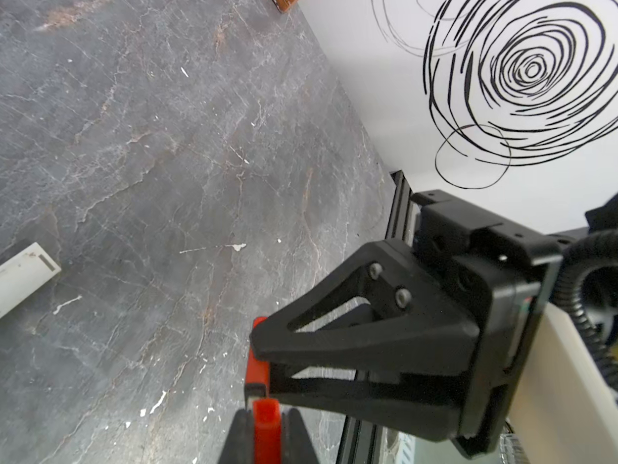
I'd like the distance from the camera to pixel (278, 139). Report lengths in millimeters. Depth: 371 mm.
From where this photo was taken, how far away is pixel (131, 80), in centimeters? 23.2 cm, roughly.
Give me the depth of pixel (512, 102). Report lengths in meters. About 0.594 m from the camera.
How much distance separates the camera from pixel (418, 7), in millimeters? 551 mm, roughly.
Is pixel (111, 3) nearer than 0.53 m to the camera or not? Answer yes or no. Yes.
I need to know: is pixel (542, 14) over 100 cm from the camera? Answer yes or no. No.
